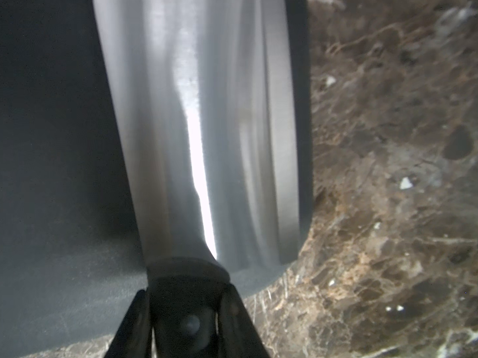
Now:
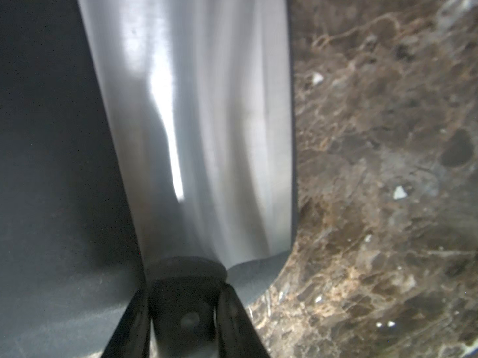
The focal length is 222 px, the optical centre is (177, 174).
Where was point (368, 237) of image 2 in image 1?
[377, 225]
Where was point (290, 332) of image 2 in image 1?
[305, 314]
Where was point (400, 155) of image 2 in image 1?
[405, 149]
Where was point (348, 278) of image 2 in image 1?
[359, 263]
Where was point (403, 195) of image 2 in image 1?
[409, 185]
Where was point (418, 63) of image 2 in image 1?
[420, 66]
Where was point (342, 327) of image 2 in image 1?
[354, 310]
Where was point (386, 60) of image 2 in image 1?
[391, 64]
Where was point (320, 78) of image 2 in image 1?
[333, 80]
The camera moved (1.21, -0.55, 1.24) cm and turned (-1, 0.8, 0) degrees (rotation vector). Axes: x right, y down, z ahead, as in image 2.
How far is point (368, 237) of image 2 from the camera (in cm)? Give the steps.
Same point in image 1: (377, 225)
Lens distortion: small
Without the rotation = (377, 225) rotated by (1, -0.8, 0) degrees = (371, 220)
Shift in y = 220 - 237 = -17 px
Pixels from centre = 220 - 174 = 46 px
Depth = (focal length * move down - pixels from centre * move ahead) / shift = (222 * (-0.55) - 46 * 1.24) / (-17) = (-122.1 - 57.04) / (-17) = -179.14 / (-17) = 10.5 cm
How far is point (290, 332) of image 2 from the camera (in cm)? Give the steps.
Same point in image 1: (305, 314)
Lens distortion: small, but non-square pixels can throw off triangulation
Estimated depth ~ 12.1 cm
